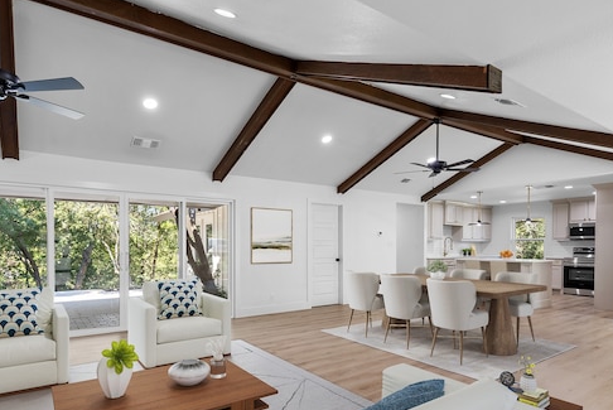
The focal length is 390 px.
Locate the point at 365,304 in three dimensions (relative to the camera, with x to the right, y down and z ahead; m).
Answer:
(0.76, 1.31, 5.16)

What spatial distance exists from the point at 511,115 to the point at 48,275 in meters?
6.29

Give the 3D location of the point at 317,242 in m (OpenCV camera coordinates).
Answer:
(0.19, 0.74, 7.59)

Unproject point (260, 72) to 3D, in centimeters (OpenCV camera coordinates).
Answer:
(-52, -146, 442)

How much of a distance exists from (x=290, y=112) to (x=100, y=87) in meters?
2.27

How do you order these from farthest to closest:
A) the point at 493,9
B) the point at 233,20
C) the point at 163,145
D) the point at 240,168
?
the point at 240,168 > the point at 163,145 > the point at 233,20 > the point at 493,9

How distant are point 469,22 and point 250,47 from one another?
7.71ft

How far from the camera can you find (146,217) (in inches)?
220

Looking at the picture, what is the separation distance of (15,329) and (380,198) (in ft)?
22.3

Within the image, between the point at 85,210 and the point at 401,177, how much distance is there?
18.8 feet

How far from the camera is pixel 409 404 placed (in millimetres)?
1394

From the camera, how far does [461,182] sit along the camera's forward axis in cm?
863

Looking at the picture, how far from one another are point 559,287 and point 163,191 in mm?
8943

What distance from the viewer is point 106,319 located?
520 cm

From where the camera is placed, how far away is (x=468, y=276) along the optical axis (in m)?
5.82

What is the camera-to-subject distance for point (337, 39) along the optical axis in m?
3.19

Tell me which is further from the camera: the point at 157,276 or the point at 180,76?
the point at 157,276

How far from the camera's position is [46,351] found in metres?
3.16

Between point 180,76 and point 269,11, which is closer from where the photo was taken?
point 269,11

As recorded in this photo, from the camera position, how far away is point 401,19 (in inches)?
79.6

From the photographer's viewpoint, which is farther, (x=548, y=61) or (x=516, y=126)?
(x=516, y=126)

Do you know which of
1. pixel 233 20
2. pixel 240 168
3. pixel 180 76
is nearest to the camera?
pixel 233 20

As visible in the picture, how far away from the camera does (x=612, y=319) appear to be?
6464 mm
